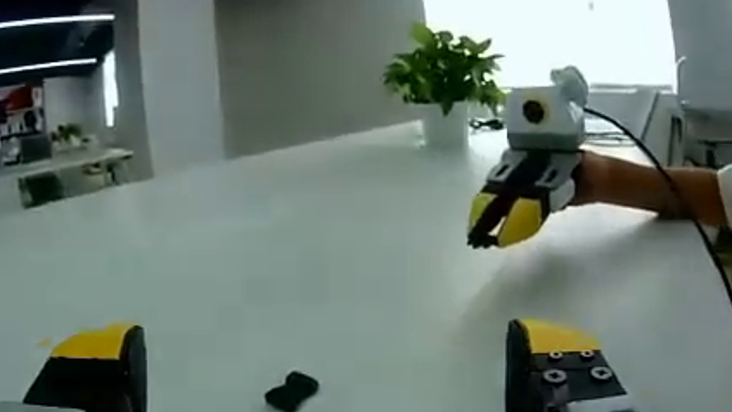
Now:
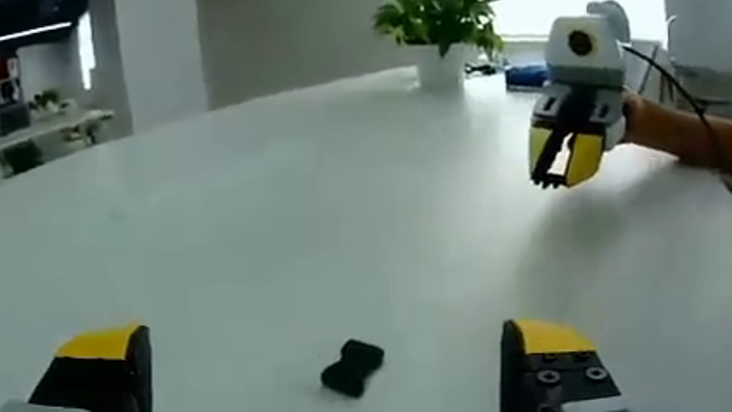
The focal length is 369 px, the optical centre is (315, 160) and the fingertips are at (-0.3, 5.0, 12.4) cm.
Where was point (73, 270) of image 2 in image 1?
[82, 294]
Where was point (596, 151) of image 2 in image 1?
[535, 214]
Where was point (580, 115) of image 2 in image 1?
[529, 179]
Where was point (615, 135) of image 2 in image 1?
[561, 198]
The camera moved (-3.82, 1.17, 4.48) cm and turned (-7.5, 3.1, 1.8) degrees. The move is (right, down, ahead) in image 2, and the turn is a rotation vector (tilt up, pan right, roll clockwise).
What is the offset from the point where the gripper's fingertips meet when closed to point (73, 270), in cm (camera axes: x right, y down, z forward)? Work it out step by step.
In image 1: (82, 294)
Lens distortion: too large to triangulate
Depth ≈ 26.2 cm
Right of the camera ≈ -21.3 cm
Down from the camera ≈ 9.7 cm
From the fingertips = (right, down, depth) − fingertips = (-21.3, 9.7, 26.2) − (-0.3, 5.0, 12.4) = (-21.0, 4.7, 13.8) cm
Between the fingers? no
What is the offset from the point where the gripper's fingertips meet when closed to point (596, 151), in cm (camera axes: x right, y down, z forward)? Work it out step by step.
In image 1: (535, 214)
Lens distortion: too large to triangulate
Depth ≈ 22.1 cm
Right of the camera ≈ 21.4 cm
Down from the camera ≈ -0.7 cm
From the fingertips = (right, down, depth) − fingertips = (21.4, -0.7, 22.1) − (-0.3, 5.0, 12.4) = (21.7, -5.7, 9.7) cm
Between the fingers? no
